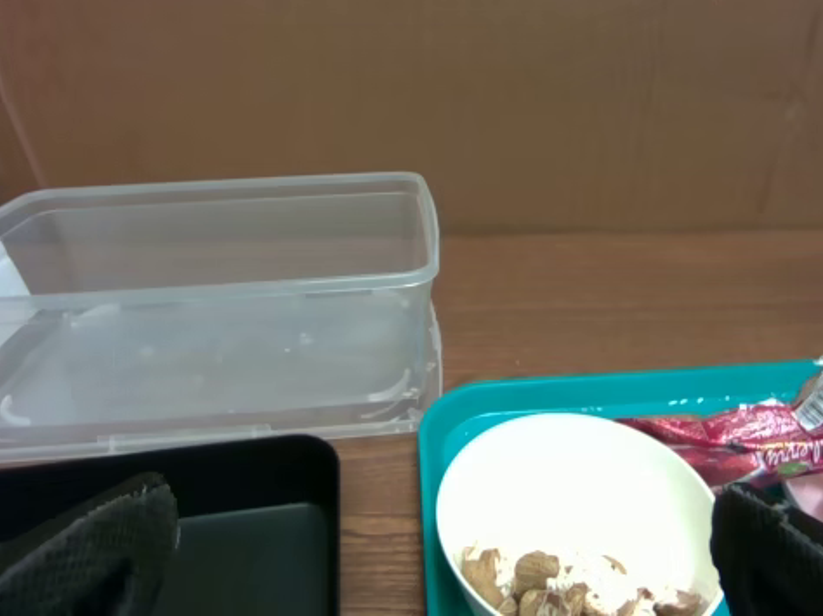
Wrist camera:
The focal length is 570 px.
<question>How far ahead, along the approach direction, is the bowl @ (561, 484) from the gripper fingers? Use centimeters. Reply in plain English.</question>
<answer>The approach depth from the fingertips to the bowl @ (561, 484) is about 14.2cm.</answer>
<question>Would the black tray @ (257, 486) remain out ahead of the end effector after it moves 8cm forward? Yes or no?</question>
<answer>yes</answer>
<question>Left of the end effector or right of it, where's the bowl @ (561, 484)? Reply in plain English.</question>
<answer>To grasp the bowl @ (561, 484), the jaws have to slide right.</answer>
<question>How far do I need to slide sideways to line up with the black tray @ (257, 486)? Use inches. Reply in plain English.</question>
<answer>Lining my fingers up with the black tray @ (257, 486) takes a sideways move of 3.9in left.</answer>
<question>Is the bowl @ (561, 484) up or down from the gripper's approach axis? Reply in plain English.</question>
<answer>In the tool frame, pointing straight at the bowl @ (561, 484) requires the gripper to move down.</answer>
